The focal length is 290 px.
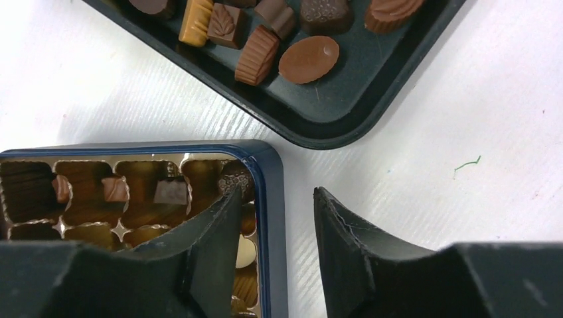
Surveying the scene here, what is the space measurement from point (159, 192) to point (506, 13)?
236 mm

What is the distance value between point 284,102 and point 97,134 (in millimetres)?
152

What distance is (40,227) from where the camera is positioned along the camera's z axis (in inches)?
7.71

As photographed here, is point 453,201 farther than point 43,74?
No

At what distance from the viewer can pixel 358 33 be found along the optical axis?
0.179 m

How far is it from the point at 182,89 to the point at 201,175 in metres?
0.072

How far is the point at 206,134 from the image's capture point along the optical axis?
208mm

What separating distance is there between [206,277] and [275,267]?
0.308 feet

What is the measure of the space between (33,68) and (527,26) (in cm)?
34.6

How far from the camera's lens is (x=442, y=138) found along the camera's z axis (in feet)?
0.582

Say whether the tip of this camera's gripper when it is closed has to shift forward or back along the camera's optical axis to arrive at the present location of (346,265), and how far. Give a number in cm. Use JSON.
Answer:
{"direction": "back", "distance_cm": 7.1}

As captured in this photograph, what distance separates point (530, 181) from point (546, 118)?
3.8 centimetres

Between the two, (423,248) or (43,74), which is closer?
(423,248)

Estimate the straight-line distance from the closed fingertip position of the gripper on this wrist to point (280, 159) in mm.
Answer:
50

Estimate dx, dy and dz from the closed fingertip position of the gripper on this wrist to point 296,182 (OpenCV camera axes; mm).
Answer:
(13, -1, 49)

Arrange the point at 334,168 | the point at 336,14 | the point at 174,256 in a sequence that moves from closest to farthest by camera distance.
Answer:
the point at 174,256, the point at 336,14, the point at 334,168

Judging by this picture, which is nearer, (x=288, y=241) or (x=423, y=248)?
(x=423, y=248)

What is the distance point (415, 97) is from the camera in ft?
0.583

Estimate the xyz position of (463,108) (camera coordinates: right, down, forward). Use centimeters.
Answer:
(11.1, -3.2, 17.3)

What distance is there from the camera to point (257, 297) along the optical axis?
6.49 inches

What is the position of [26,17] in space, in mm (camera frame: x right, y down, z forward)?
(-200, -112, 225)

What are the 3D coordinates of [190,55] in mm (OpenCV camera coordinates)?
(-58, -68, 186)

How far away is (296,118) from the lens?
0.623 ft

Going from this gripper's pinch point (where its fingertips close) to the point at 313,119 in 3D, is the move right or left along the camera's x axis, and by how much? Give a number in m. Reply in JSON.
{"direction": "right", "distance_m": 0.024}

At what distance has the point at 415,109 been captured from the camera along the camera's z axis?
0.179 m

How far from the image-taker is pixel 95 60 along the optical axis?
0.217 metres

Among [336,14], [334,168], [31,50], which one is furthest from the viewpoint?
[31,50]
